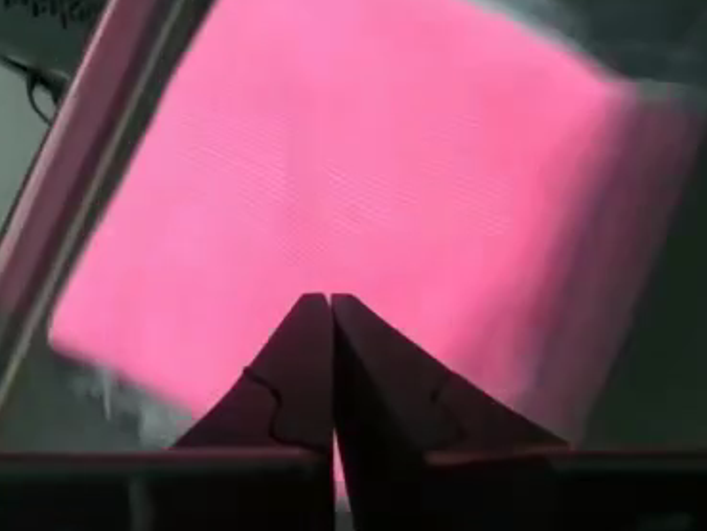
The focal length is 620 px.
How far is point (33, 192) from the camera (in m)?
0.258
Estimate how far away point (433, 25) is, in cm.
21.1
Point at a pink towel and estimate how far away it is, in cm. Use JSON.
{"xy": [389, 138], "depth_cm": 20.9}
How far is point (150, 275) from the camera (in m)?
0.209
